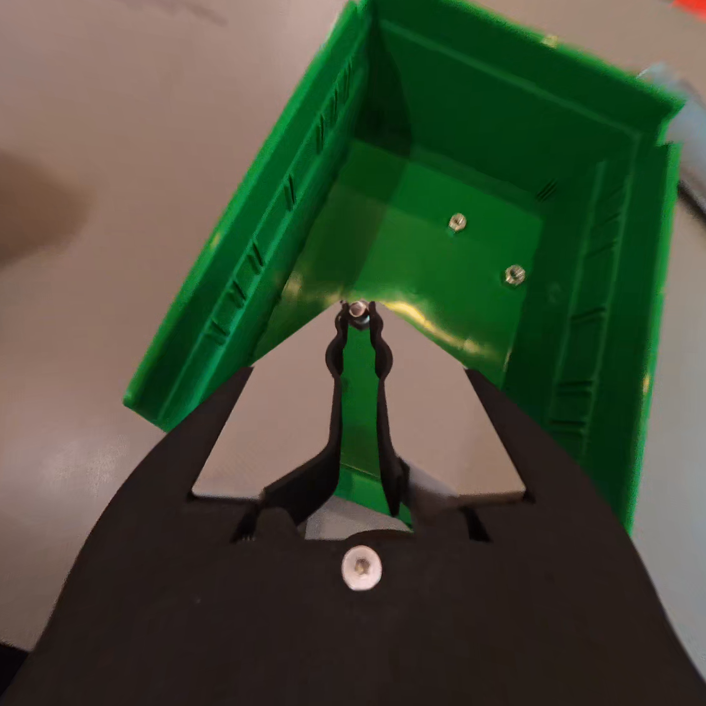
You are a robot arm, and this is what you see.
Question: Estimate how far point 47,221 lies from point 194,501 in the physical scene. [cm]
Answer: 28.6 centimetres

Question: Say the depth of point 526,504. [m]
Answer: 0.064 metres

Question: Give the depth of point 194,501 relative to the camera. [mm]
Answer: 65 millimetres

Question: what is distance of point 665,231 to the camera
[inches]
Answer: 6.9 inches

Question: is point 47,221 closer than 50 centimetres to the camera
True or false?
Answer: true

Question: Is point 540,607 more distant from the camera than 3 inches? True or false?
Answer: false

